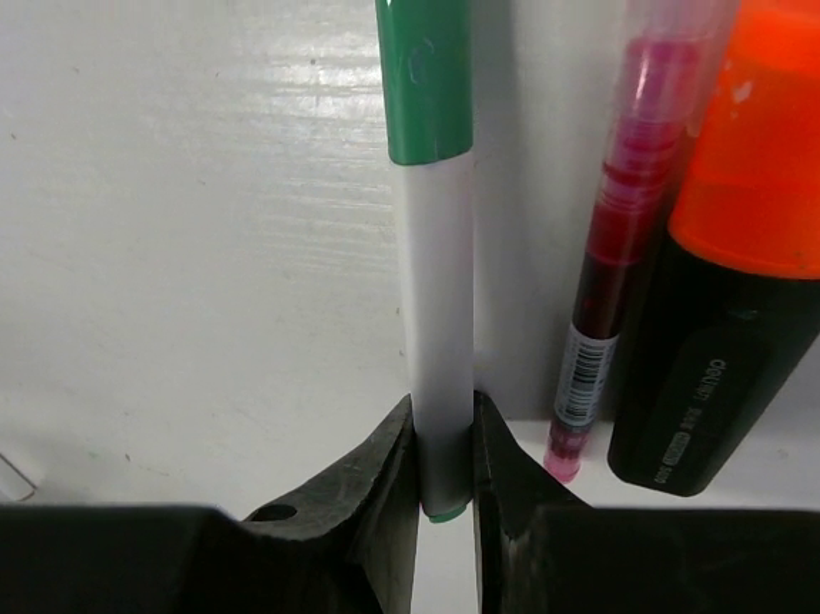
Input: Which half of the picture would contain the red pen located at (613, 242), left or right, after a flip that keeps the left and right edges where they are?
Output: Right
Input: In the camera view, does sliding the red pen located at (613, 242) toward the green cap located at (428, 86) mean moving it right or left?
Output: Left
